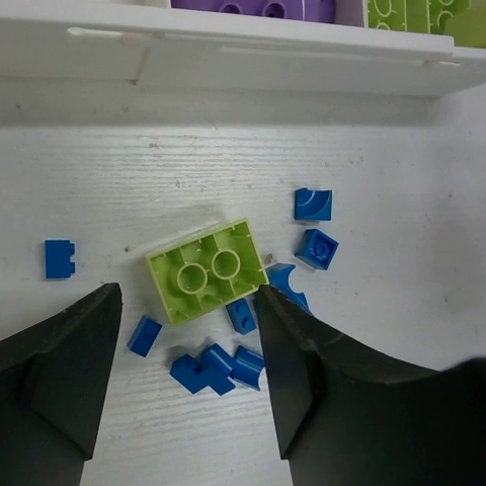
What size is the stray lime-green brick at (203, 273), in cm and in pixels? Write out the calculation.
True size ≈ 4.6 cm
Edges: (157, 292), (257, 251)
Size in the image = √((257 - 157)² + (292 - 251)²) = 108 px
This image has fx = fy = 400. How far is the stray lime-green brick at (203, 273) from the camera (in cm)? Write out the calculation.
Depth = focal length · true size / size in the image = 400 · 4.6 / 108 = 17.0 cm
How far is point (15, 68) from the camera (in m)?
0.149
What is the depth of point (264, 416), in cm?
19.9
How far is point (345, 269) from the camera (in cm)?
21.4
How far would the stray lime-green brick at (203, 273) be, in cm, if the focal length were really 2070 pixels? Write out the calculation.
Depth = focal length · true size / size in the image = 2070 · 4.6 / 108 = 88.2 cm
